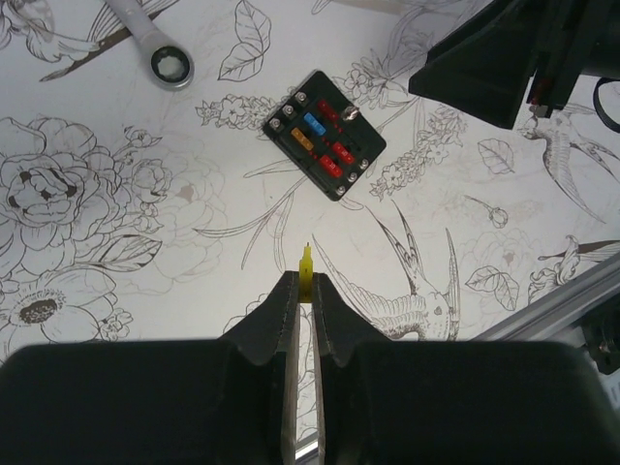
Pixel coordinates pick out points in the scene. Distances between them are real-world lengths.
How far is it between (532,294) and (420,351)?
0.416 meters

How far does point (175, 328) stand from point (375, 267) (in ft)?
0.561

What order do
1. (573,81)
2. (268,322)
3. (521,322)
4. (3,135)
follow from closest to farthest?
(268,322), (573,81), (3,135), (521,322)

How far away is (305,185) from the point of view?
12.31 inches

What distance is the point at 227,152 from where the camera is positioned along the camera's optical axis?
294mm

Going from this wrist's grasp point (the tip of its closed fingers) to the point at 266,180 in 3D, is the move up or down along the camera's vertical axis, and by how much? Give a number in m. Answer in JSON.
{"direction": "up", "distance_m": 0.060}

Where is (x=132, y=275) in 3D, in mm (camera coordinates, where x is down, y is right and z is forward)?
(31, -131, 277)

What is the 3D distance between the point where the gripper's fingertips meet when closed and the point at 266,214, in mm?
161

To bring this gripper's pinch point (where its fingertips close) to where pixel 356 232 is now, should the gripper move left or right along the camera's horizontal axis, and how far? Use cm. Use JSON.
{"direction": "right", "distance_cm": 4.6}

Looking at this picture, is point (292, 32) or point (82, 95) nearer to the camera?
point (82, 95)

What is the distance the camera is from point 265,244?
305mm

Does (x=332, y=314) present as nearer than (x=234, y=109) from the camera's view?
Yes

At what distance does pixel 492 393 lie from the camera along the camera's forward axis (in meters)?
0.031

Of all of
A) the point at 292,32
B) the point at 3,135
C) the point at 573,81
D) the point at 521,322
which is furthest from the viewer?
the point at 521,322

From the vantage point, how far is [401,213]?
0.339m

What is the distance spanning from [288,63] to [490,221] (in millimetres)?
238

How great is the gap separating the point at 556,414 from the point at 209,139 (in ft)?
0.951

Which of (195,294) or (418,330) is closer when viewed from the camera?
(195,294)

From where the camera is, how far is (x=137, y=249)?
278 millimetres

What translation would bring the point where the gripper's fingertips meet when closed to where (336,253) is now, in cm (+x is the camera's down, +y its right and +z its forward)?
(-0.1, 2.8, 17.3)

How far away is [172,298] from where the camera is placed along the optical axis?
0.286m

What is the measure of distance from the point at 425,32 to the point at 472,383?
374mm

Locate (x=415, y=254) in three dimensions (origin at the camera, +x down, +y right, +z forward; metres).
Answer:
(0.018, 0.095, 0.344)

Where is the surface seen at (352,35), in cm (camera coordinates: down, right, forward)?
(-16.8, 3.5, 31.9)

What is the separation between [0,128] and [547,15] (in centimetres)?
33.9

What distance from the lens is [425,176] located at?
34.5 centimetres

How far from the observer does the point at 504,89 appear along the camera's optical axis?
0.242 metres
